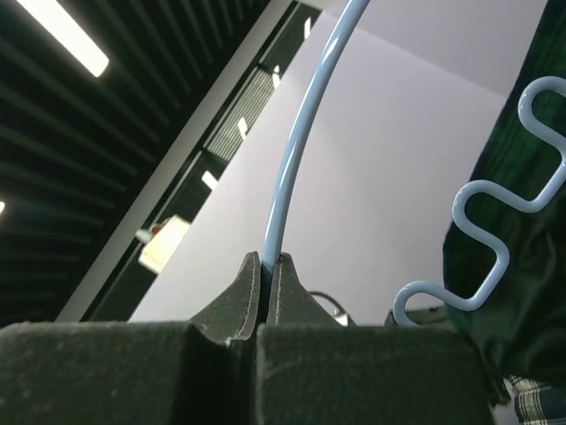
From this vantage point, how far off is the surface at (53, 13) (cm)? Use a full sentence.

The surface at (53, 13) sits 147.4 cm from the camera.

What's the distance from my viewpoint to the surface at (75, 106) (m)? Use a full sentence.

The distance between the lens and the surface at (75, 106) is 1.960 m.

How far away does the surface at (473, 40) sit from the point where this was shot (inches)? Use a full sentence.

From the viewpoint of this photo, the surface at (473, 40) is 31.5 in away.

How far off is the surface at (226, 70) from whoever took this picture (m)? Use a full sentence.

The range from the camera to the surface at (226, 70) is 2.998 m.

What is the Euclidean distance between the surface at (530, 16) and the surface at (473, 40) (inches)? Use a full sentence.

The estimated distance from the surface at (473, 40) to the surface at (530, 16) is 5.1 in.

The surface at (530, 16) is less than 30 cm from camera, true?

No.

